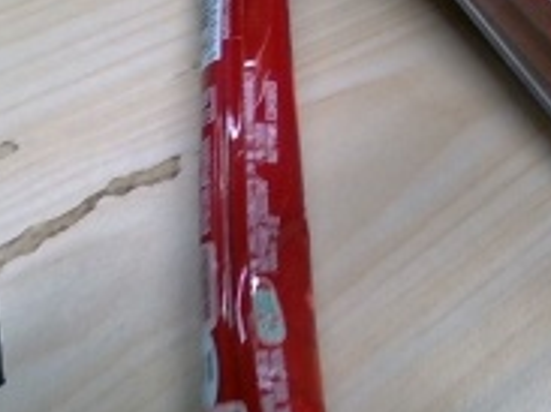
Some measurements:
How far does the single red coffee stick at 260,296 sit from the point at 377,269 (m)?
0.030

Is the point at 483,88 more in the foreground than the point at 140,332? Return a boolean.
false

Need depth of the single red coffee stick at 260,296 from the camera. [m]
0.121

Looking at this photo, what's the depth of the point at 28,157 (m)?
0.144

Range to the point at 444,380 (m)?
0.128

What is the distance between the camera and the point at 417,332 (m)?
0.132

What is the direct line distance between the point at 28,157 and the point at 483,88 (m)?
0.109

